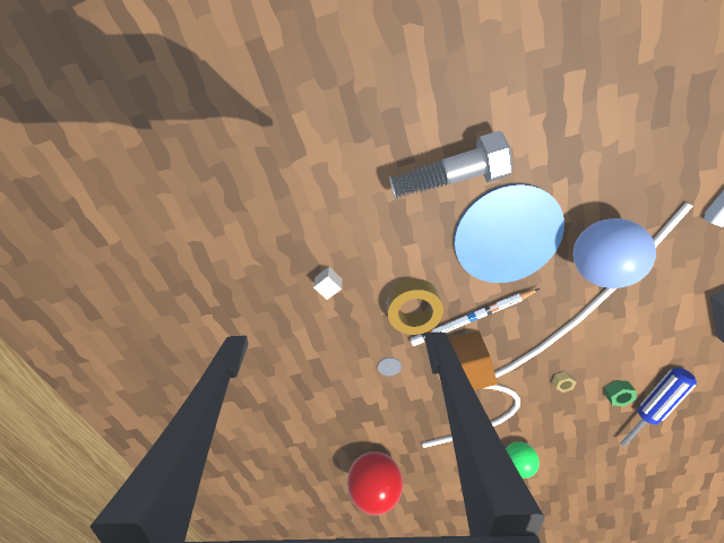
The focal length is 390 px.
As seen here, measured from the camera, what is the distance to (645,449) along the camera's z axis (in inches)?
19.61

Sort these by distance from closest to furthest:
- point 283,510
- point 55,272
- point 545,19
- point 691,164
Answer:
point 545,19 → point 691,164 → point 55,272 → point 283,510

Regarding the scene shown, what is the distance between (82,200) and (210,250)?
106mm

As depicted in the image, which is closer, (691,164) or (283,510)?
(691,164)

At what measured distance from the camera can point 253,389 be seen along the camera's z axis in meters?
0.432

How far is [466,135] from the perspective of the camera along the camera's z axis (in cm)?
29.6

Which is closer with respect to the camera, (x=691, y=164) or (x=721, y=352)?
(x=691, y=164)

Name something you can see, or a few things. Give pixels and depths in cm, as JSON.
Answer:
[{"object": "bolt", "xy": [459, 166], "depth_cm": 28.3}, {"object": "pencil", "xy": [475, 315], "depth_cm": 37.5}, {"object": "ball", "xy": [614, 253], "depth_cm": 29.3}, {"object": "coin", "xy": [389, 367], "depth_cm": 41.5}, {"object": "cube", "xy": [327, 283], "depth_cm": 34.1}, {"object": "coaster", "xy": [508, 233], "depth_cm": 33.4}]

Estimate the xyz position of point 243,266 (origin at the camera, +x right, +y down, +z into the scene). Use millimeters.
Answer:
(-107, -5, 351)

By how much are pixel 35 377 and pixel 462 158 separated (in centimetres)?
153.0

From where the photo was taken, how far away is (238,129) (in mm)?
291

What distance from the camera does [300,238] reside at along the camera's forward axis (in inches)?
13.29

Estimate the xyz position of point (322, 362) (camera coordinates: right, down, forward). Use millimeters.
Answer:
(-41, 96, 412)

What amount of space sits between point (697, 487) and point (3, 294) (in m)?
0.868

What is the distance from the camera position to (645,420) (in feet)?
1.442

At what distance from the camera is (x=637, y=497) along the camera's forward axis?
55.4cm

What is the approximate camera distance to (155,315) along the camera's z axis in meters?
0.377

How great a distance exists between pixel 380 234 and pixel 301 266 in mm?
77
